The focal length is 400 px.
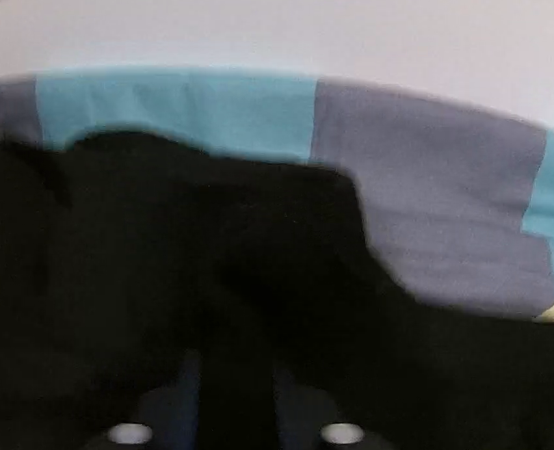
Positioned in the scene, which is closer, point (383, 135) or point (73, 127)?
point (383, 135)

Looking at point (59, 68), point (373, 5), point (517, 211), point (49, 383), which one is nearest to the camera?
point (49, 383)

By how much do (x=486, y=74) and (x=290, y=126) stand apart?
0.453ft

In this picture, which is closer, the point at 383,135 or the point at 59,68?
the point at 383,135

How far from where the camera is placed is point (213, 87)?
26.8 cm

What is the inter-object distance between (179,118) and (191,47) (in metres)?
0.053

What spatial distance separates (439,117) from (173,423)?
0.780ft

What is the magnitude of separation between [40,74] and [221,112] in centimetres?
17.9

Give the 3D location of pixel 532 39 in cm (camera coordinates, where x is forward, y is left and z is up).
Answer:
(19.2, -16.0, 11.7)

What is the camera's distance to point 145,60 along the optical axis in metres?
0.276

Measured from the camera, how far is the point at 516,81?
0.216m

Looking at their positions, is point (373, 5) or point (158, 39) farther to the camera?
point (158, 39)

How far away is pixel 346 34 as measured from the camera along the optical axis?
0.759 ft

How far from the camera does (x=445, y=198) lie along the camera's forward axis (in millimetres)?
256

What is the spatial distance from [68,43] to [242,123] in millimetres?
164

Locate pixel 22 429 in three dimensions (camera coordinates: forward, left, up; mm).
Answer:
(102, 85, -68)

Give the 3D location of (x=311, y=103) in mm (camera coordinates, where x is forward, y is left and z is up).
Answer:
(258, -24, 81)

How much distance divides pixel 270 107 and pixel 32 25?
219 millimetres

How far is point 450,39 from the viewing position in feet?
0.700

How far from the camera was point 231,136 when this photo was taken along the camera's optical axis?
28.4 cm

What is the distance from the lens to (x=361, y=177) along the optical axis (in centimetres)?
26.8

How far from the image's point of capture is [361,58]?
0.240m

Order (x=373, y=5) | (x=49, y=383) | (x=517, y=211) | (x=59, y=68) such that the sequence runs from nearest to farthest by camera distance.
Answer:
1. (x=49, y=383)
2. (x=373, y=5)
3. (x=517, y=211)
4. (x=59, y=68)
